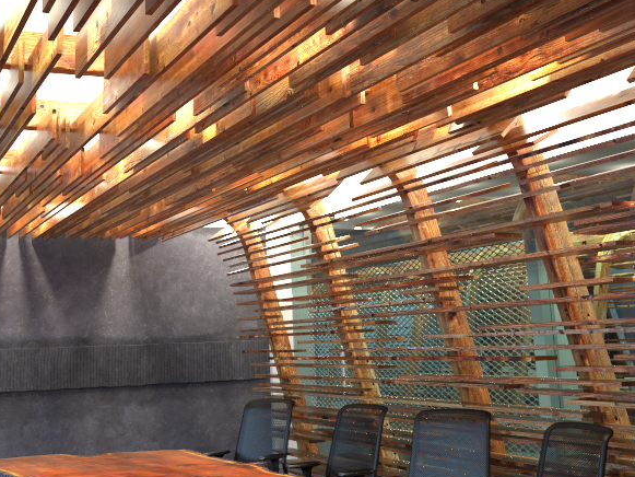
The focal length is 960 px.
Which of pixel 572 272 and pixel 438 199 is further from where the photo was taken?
pixel 438 199

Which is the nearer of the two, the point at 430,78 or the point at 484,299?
the point at 430,78

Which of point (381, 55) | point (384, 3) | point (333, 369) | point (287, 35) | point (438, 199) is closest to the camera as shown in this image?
point (384, 3)

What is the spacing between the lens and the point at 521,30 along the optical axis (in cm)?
389

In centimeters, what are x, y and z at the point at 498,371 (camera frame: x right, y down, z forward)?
(149, 107, 817)

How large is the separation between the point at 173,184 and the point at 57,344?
4.20m

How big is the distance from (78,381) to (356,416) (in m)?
4.38

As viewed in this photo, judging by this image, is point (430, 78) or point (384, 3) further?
point (430, 78)

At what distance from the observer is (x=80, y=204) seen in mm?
8366

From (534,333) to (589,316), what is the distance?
343mm

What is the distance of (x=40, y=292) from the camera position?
1075 cm

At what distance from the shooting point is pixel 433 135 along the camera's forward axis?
614cm

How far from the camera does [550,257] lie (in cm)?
586

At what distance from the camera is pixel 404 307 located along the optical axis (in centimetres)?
952

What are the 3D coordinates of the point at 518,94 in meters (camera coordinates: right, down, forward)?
(1.05, -0.75, 5.00)

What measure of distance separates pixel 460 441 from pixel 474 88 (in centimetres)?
278

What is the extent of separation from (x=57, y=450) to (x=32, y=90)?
7.01m

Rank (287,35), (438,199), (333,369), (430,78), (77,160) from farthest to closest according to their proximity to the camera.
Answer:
(333,369), (438,199), (77,160), (430,78), (287,35)

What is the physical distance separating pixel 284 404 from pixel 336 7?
219 inches

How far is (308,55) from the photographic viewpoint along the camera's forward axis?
412cm

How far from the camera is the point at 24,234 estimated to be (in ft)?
33.7

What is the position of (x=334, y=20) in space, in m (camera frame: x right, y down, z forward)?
(0.07, -0.86, 3.73)

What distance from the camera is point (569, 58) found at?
4338mm
